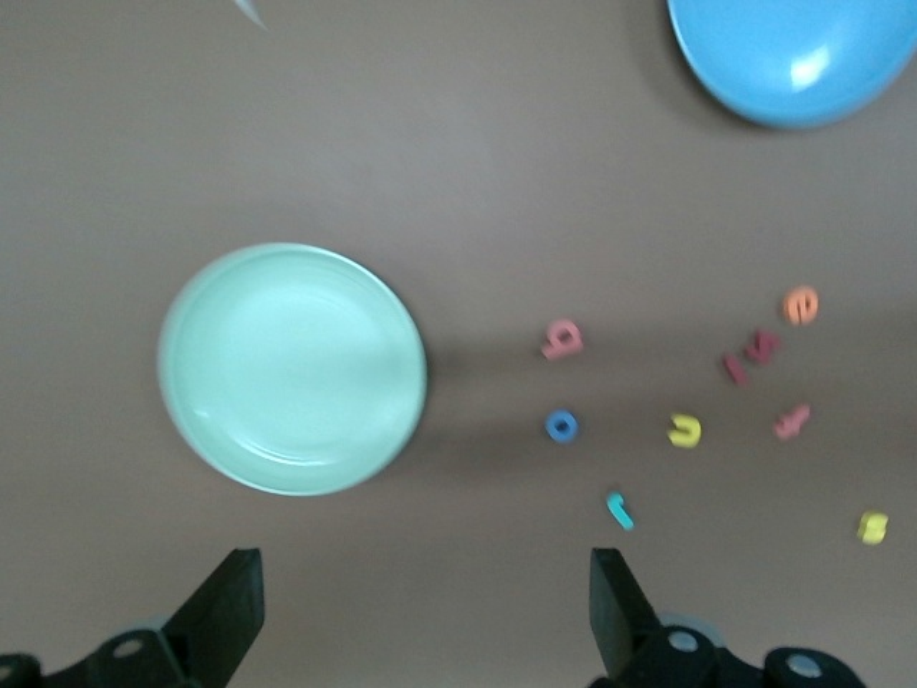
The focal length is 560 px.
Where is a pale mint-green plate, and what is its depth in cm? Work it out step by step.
Location: (294, 364)
Edge pixels: (159, 369), (424, 369)
Size in pixels = 424 - 159 = 265 px
Physical size ≈ 20.1 cm
Distance = focal length * physical size / size in pixels = 560 * 20.1 / 265 = 42.5 cm
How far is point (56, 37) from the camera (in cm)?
39.9
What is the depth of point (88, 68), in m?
0.403
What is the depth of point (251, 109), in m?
0.414
